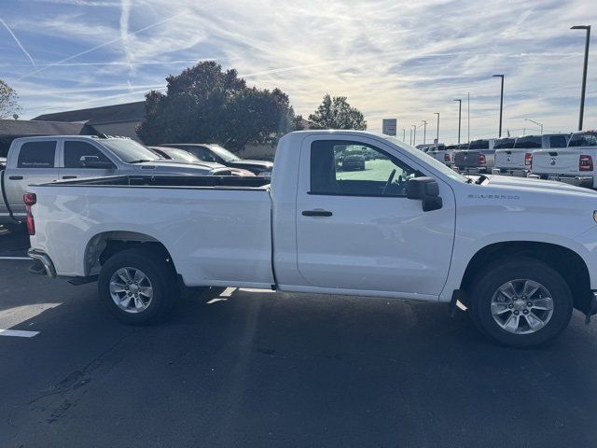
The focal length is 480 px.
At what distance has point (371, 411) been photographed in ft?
11.0

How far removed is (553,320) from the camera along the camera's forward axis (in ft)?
13.6

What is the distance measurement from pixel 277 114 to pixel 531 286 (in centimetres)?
3079

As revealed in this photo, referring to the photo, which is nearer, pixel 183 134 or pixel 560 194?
pixel 560 194

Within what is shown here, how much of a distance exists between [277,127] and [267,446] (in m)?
32.2

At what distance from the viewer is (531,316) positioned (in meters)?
4.21

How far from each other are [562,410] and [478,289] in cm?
116

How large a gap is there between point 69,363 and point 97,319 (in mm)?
1059

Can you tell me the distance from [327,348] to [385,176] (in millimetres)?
1661

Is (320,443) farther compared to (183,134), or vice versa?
(183,134)

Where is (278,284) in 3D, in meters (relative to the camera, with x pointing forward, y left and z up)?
(4.58, 0.19, -0.58)

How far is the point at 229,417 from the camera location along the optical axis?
3.28 meters

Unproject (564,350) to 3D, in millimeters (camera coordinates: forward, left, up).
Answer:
(4262, -2384, -1132)

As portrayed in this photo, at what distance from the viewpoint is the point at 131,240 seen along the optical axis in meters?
5.01

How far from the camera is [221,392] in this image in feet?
11.8

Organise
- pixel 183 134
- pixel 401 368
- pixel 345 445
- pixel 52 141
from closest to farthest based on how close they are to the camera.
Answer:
pixel 345 445
pixel 401 368
pixel 52 141
pixel 183 134

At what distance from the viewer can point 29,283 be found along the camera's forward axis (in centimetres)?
651

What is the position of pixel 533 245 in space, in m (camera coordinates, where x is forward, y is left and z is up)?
(4.20, -2.07, -0.19)

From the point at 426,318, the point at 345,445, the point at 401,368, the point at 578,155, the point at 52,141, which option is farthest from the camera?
the point at 578,155

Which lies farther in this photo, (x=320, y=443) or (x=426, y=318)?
(x=426, y=318)

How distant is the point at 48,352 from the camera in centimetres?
434

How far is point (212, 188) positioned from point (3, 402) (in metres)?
2.43

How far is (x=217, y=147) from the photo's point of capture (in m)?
16.9
